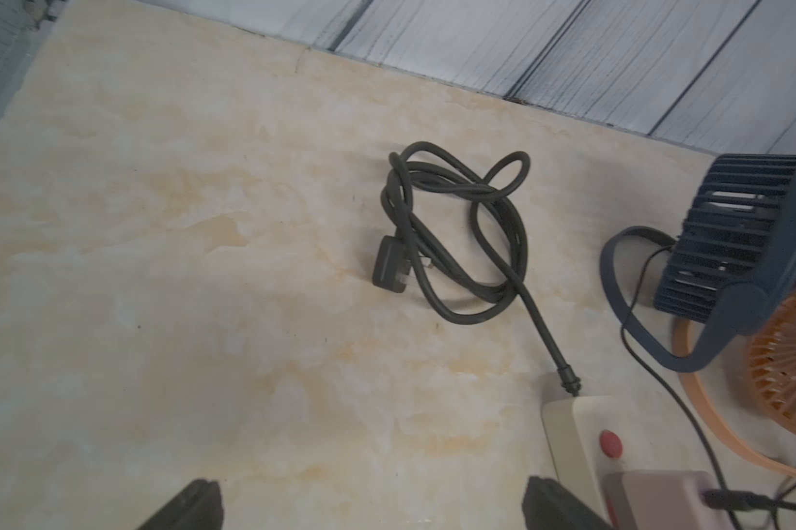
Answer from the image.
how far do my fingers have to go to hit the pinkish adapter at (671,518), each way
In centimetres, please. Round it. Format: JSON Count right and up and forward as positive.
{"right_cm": 17, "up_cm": -9, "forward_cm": 4}
